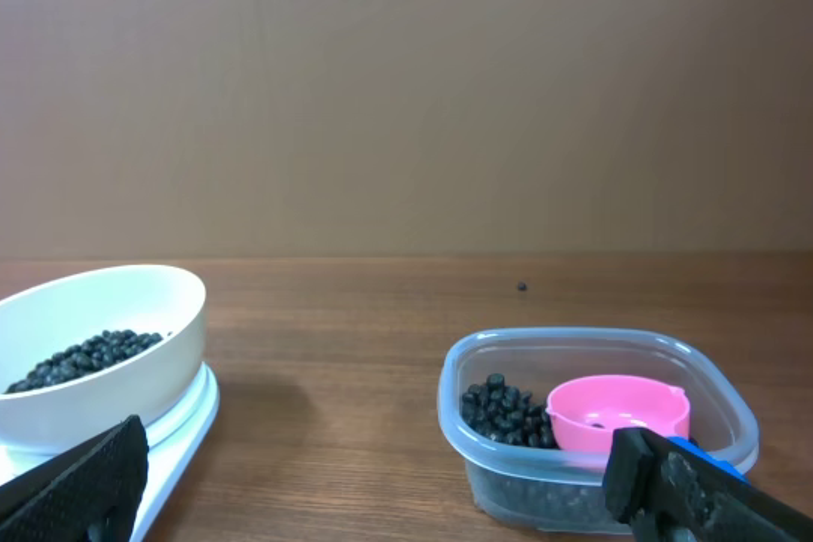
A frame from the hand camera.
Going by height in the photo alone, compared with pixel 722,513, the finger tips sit higher.
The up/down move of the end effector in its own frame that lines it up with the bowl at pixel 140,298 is 118 millimeters down.
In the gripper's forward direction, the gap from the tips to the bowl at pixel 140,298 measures 283 millimeters.
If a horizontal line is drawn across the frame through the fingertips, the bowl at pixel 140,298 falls above it.
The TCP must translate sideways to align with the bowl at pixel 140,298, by 204 millimeters left.
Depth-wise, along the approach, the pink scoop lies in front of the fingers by 169 millimeters.
